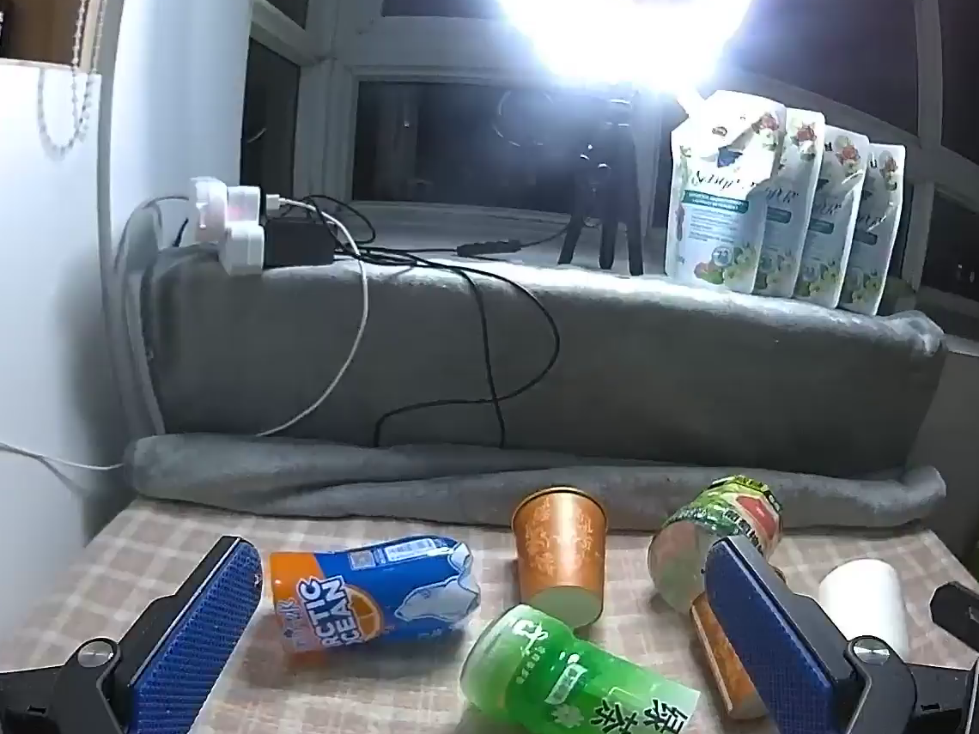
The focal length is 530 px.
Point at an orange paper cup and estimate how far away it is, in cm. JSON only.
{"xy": [559, 526], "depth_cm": 34.9}
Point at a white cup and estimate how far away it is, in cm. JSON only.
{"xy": [864, 600], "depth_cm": 26.0}
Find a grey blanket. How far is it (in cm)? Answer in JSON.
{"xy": [229, 472], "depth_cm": 40.7}
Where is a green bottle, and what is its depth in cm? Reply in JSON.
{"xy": [530, 673], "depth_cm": 23.6}
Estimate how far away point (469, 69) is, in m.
1.00
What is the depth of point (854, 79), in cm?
97.2
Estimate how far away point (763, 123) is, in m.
0.46
